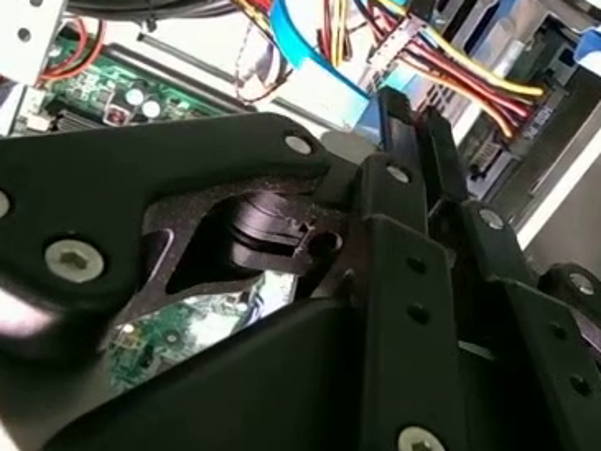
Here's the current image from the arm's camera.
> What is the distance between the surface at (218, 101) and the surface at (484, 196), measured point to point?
I'd say 17.6 cm.
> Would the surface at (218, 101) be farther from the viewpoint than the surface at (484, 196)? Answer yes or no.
Yes
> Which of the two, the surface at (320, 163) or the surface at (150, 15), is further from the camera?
It's the surface at (150, 15).
